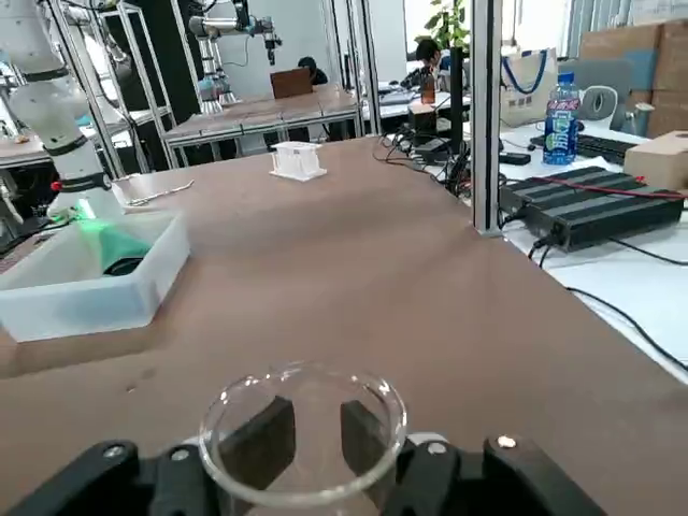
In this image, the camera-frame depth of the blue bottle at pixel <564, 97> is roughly 1.091 m.
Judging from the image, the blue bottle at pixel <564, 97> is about 0.233 m long.
